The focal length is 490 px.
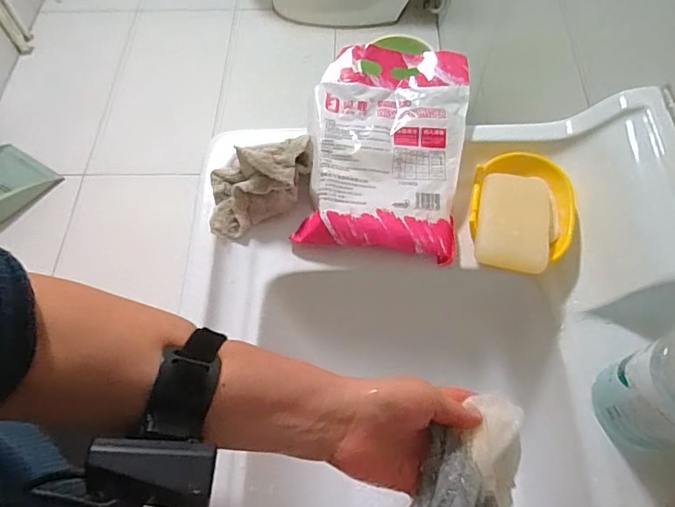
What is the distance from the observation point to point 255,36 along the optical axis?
2.043 metres

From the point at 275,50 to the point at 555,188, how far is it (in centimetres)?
180.3

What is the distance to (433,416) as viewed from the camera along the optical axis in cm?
35.4

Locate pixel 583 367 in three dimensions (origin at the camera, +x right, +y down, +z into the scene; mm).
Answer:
(228, 105, 457)

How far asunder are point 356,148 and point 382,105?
0.063m

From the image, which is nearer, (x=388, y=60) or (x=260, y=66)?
(x=388, y=60)

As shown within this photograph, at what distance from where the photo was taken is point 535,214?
46.5cm

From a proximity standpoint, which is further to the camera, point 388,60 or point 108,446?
point 388,60

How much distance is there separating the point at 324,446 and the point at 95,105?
2.230m

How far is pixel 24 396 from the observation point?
11.26 inches

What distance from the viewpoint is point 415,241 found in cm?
49.9

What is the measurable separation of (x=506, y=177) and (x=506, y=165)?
0.065ft

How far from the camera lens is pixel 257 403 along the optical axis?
12.50 inches

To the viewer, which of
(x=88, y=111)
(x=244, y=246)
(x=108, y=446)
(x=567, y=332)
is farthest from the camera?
(x=88, y=111)

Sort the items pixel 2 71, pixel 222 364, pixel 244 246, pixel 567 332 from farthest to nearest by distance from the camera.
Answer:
pixel 2 71
pixel 244 246
pixel 567 332
pixel 222 364

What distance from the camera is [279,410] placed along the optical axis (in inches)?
12.72

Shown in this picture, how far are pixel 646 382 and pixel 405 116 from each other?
0.340m

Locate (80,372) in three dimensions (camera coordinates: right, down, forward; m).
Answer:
(-0.151, 0.069, 0.289)

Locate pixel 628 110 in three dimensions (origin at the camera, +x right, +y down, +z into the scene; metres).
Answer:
(0.293, -0.143, 0.497)

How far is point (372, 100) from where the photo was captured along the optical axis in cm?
54.9

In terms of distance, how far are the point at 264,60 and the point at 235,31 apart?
161mm

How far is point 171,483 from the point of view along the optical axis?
0.905ft
